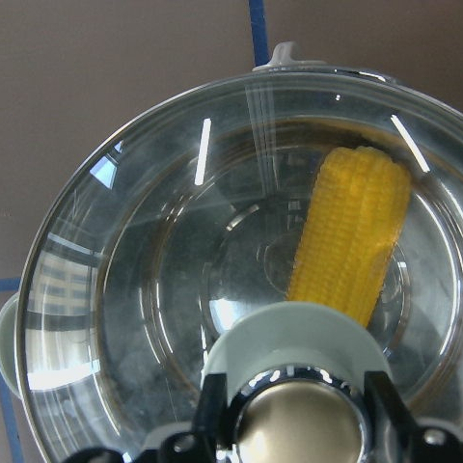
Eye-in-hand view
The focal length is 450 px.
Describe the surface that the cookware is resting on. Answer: It is a brownish-grey surface crossed by blue lines.
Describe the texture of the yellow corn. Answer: Bumpy rows of kernels.
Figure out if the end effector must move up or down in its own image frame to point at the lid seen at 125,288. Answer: up
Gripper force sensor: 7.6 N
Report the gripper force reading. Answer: 7.6 N
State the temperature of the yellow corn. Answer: Can't tell from the photo.
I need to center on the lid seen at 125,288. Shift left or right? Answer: left
